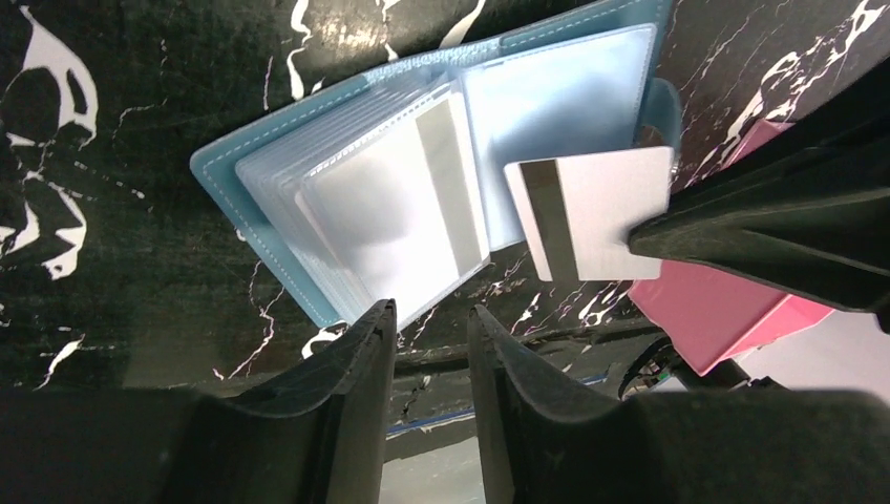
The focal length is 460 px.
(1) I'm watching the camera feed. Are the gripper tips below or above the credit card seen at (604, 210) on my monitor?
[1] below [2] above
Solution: 1
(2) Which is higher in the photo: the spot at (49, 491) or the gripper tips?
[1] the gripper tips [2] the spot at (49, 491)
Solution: 1
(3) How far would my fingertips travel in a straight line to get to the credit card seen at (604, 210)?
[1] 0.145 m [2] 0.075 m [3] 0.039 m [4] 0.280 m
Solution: 2
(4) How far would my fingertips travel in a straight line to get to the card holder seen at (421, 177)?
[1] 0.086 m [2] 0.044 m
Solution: 2
